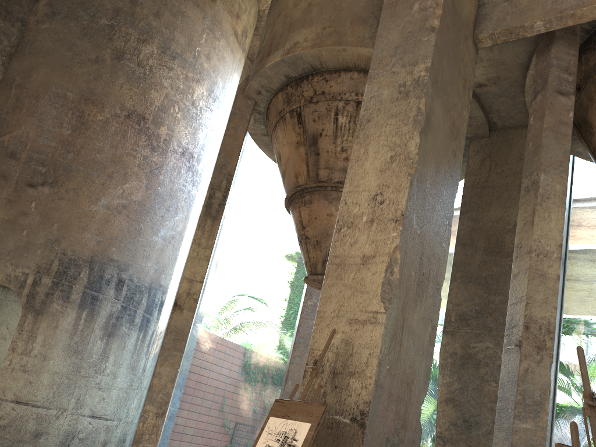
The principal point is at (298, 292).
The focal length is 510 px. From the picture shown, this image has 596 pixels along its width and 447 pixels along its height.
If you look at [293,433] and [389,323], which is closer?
[293,433]

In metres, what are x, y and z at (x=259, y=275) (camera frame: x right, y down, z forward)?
(-1.84, -0.84, 24.34)

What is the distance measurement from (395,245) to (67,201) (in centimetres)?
702

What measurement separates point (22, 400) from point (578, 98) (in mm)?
9094

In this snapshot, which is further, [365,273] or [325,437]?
[365,273]

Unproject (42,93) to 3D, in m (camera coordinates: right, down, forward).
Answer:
(-4.65, -3.62, 9.29)

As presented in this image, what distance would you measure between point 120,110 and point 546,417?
881 centimetres

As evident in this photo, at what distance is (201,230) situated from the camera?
7661 mm

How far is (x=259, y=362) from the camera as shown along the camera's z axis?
125ft

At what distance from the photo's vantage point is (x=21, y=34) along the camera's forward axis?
9.82m

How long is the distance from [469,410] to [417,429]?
2851 mm

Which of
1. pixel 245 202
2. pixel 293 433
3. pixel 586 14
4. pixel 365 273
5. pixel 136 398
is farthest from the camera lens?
pixel 245 202

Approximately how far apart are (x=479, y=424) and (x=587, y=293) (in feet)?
135

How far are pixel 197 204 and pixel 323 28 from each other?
550 centimetres

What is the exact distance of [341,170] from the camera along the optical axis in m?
7.44

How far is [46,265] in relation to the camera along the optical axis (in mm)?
8668

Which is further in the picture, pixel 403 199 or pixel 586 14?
pixel 586 14

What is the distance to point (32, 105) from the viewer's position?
9223mm

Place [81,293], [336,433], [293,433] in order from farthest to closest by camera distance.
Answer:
[81,293] > [336,433] > [293,433]

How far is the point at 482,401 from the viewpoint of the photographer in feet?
22.4

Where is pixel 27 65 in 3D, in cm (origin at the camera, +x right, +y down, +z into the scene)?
(-502, -421, 949)

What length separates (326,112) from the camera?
24.3 feet

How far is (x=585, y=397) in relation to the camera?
2689 millimetres
